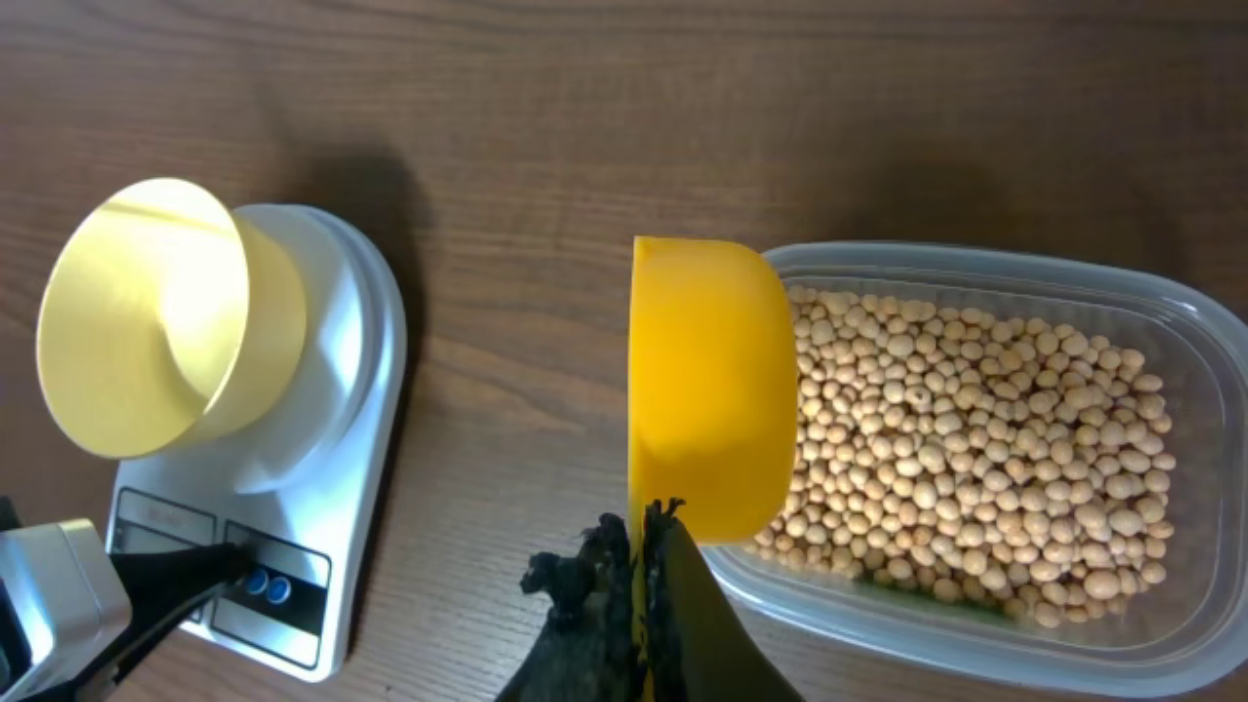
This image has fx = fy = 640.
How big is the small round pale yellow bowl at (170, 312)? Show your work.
Actual size ≈ 11.7 cm
Edges: (80, 443), (246, 222)
Apparent size = √((246 − 80)² + (443 − 222)²) = 276 px
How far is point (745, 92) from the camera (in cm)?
29.0
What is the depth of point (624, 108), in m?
0.306
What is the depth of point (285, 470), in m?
0.293
